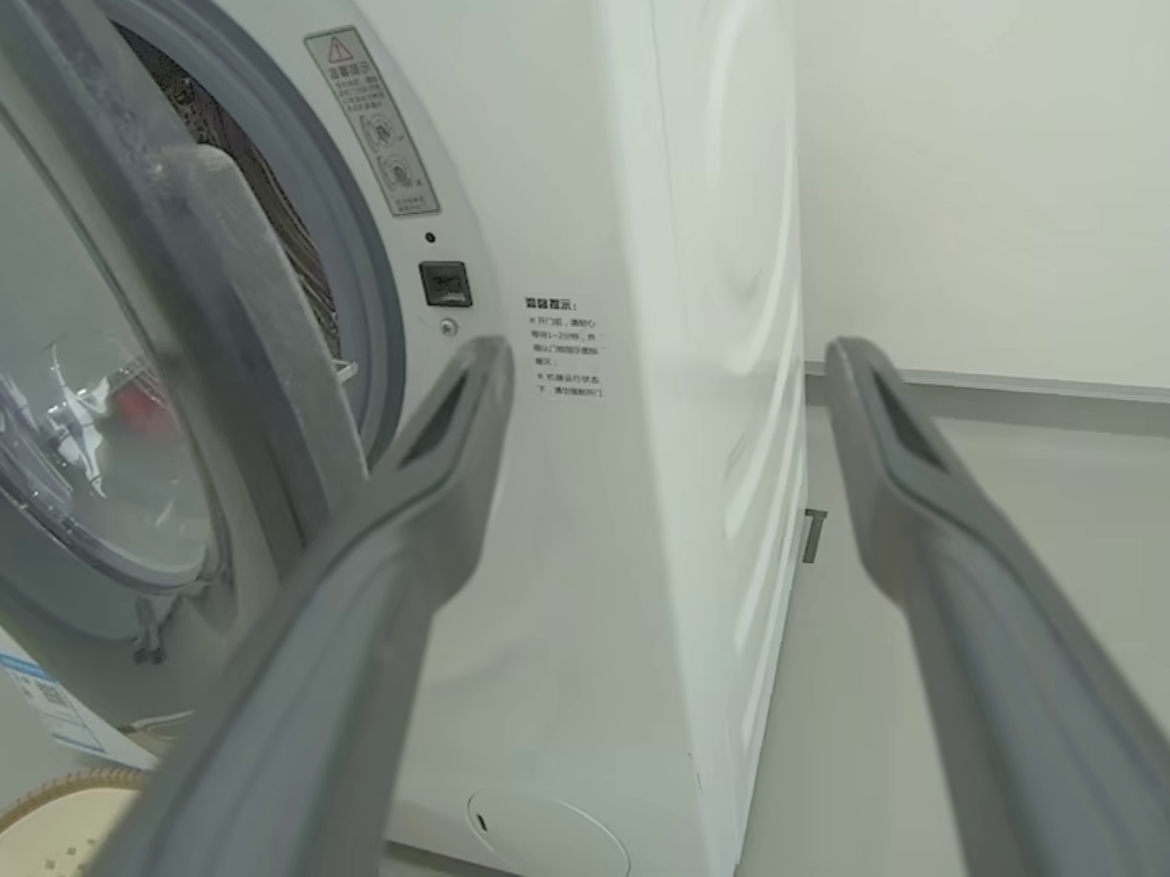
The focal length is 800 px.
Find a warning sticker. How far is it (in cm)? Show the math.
Position in the image: (378, 121)
Opposite edges: (329, 31), (423, 216)
Size in the image = sqrt((423 - 329)**2 + (216 - 31)**2) = 208 px
True size ~ 7.7 cm
Distance = focal length * true size / size in the image = 800 * 7.7 / 208 = 29.6 cm
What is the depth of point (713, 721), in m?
0.443
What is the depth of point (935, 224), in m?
0.830
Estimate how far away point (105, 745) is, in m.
0.613
